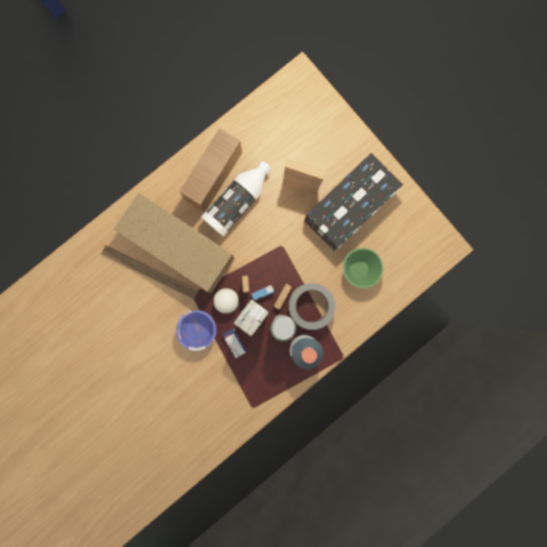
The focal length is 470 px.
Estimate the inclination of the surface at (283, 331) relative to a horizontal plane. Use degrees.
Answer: 0
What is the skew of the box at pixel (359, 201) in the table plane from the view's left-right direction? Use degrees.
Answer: 44
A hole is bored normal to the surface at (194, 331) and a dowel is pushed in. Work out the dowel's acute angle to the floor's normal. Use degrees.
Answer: 1
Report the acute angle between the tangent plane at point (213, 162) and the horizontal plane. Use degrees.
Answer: 0
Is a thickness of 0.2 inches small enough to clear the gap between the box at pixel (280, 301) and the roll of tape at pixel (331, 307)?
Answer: yes
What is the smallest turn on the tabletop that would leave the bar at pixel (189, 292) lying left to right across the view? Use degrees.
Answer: 26
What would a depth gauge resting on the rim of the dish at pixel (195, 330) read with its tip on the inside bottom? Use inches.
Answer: 1.5
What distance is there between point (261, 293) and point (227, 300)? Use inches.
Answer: 3.4
